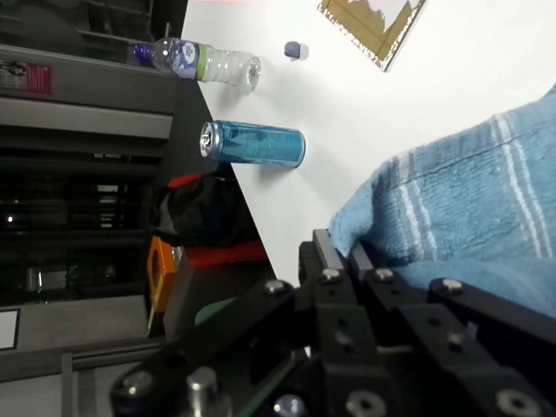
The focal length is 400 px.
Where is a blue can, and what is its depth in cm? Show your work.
Location: (259, 143)
Opposite edges: (200, 140), (305, 147)
Size in pixels = √((305 − 200)² + (147 − 140)²) = 105 px
Real size ≈ 17.2 cm
Distance = focal length × real size / size in pixels = 400 × 17.2 / 105 = 65.5 cm
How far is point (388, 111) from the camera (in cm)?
48.7
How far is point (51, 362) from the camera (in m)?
1.983
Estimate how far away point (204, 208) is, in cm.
114.3
